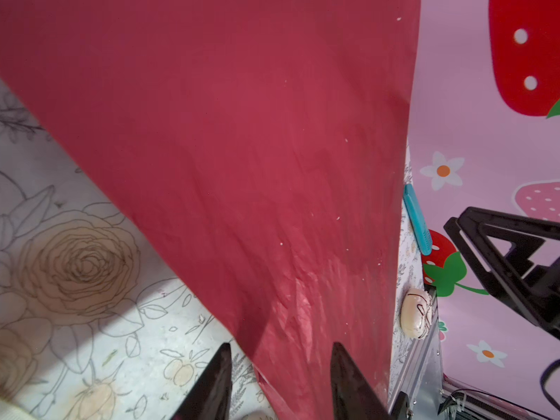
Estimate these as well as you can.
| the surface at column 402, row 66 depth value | 20.8 cm |
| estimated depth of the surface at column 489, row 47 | 29.4 cm |
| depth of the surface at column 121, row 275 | 10.3 cm |
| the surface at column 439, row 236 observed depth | 43.1 cm |
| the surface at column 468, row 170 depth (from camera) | 35.9 cm |
